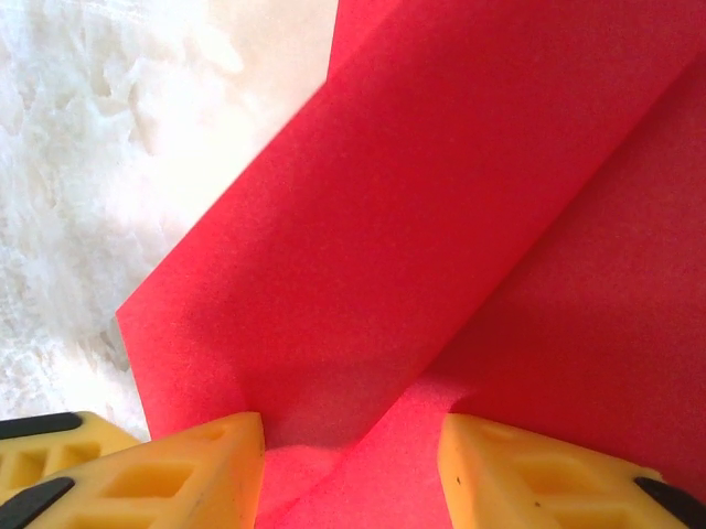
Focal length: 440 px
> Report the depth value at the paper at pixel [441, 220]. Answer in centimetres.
7.5
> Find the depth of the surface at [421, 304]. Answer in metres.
0.081
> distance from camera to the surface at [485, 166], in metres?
0.069
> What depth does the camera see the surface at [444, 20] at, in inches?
2.6
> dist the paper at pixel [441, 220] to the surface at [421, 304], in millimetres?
17
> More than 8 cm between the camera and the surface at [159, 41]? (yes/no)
yes
